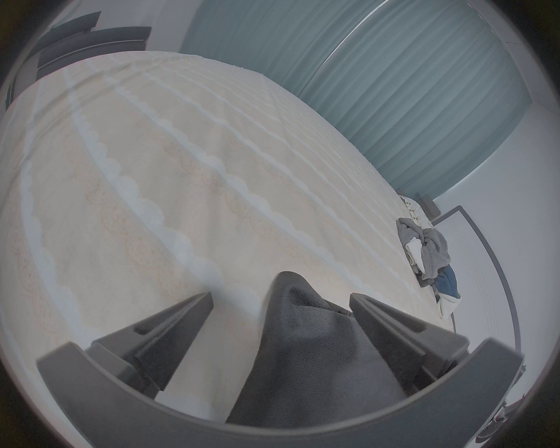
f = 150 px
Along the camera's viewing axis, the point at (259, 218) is 13.2 cm out.
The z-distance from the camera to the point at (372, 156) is 120.5 cm.
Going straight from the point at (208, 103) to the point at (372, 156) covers 148.6 cm.
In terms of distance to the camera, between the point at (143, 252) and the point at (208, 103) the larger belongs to the point at (208, 103).
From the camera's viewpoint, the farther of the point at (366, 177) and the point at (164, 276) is the point at (366, 177).
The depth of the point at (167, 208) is 9.1 cm.
